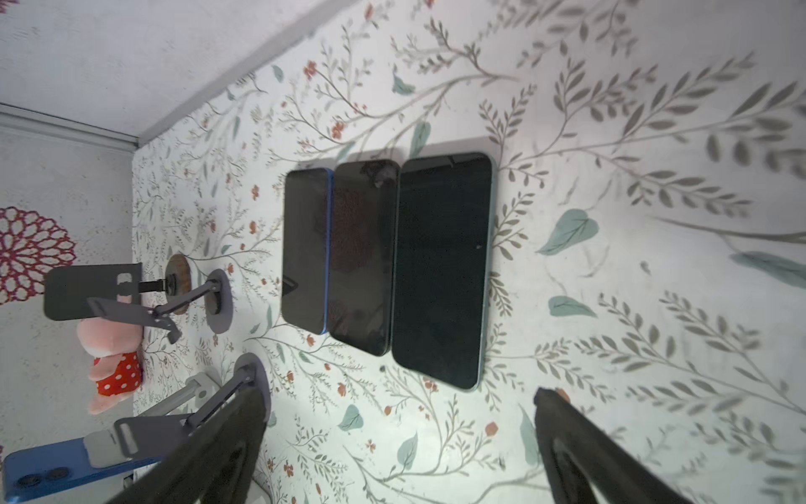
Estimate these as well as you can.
With image x growing to the right, if the target is the blue-edged phone @ (309, 184) and the gripper is at the black phone @ (446, 184), is the error (target x minus gripper x) positive or negative? Format: JSON
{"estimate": "negative"}

Scanning the picture right to left like Arabic text, which would you reach first, the blue-edged phone @ (309, 184) or the black phone @ (446, 184)? Format: JSON
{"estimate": "the black phone"}

